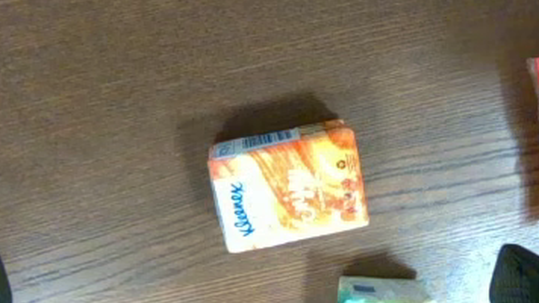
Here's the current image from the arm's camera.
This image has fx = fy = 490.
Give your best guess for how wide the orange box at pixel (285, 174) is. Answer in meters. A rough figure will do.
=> approximately 0.08 m
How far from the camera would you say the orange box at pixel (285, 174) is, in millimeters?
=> approximately 248 mm
